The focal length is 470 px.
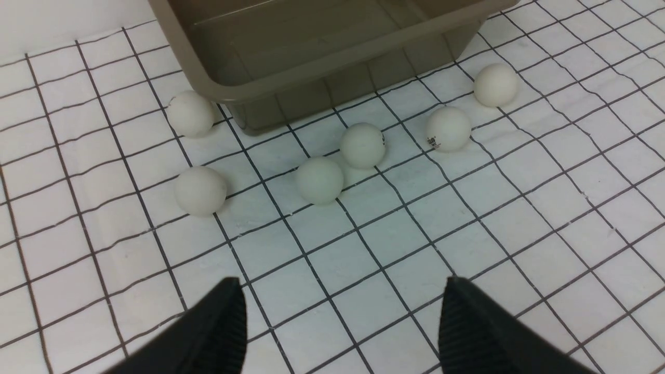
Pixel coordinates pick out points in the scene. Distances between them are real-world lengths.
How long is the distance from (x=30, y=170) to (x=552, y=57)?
0.513 m

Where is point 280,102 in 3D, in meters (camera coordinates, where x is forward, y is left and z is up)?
(0.382, 0.044, 0.074)

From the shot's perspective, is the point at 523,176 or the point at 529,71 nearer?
the point at 523,176

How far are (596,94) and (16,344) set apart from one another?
1.787 ft

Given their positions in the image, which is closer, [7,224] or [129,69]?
[7,224]

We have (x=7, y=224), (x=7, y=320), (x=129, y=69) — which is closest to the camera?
(x=7, y=320)

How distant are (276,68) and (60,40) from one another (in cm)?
21.8

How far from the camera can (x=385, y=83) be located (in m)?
0.449

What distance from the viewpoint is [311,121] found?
438 millimetres

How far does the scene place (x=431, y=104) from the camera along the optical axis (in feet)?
1.490

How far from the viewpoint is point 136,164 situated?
403 millimetres

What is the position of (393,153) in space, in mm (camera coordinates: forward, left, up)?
(421, -53, 36)

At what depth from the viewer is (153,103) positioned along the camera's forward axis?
43.9 cm

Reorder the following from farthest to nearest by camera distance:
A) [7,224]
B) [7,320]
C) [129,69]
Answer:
[129,69]
[7,224]
[7,320]

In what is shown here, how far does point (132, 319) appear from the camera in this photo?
1.096 feet

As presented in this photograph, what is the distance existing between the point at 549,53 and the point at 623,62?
0.081 m

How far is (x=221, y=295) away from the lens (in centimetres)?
10.3

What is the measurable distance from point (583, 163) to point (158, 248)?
0.373 metres

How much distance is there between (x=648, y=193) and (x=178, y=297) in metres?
0.403

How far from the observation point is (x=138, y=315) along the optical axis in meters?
0.336

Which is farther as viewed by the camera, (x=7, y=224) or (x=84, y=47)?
(x=84, y=47)

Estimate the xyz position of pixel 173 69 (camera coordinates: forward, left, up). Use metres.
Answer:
(0.463, 0.158, 0.122)

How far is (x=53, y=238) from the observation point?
0.364 metres
